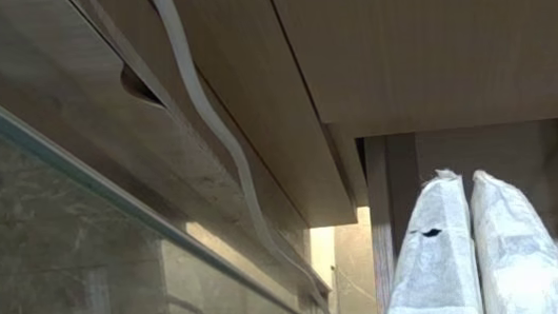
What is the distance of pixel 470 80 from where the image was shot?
38.6 centimetres

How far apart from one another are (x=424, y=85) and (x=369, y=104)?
3.7 centimetres

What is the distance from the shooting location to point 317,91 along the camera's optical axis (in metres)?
0.389

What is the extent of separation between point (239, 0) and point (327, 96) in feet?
0.364

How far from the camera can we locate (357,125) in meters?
0.444

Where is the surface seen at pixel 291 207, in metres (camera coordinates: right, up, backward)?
(0.009, -0.042, -0.570)

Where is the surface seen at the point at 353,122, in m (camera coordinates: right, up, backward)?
(0.046, 0.021, -0.439)

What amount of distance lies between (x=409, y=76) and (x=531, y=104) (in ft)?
0.337

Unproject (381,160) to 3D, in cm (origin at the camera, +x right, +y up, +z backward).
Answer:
(8.1, -0.3, -54.6)

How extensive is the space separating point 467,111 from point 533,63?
0.228ft

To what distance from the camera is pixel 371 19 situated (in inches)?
12.51

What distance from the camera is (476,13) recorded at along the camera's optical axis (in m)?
0.315

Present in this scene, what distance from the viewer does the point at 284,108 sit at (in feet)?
1.336

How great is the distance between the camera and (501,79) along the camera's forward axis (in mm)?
388

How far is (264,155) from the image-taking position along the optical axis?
18.69 inches

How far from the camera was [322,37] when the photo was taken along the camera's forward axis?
33.2cm
